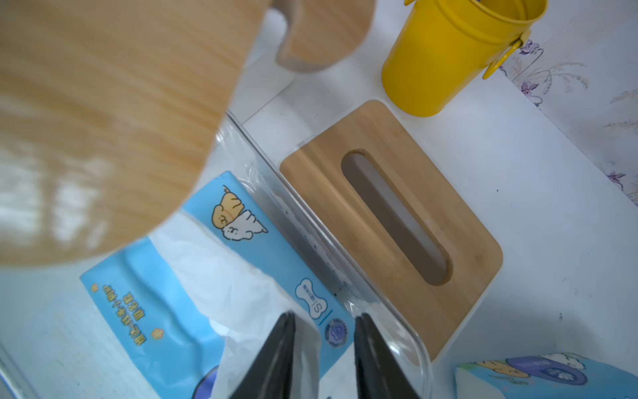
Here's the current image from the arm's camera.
What's the tool-frame vertical offset between the gripper's line and the blue tissue paper pack at pixel x=220, y=205? Estimate: 2.1 cm up.
Lateral offset, tool tip to the blue tissue paper pack at pixel x=220, y=205? That's 6.4 cm to the left.
Estimate how far from the lens the blue tissue paper pack at pixel x=220, y=205 is. It's about 14.1 cm away.
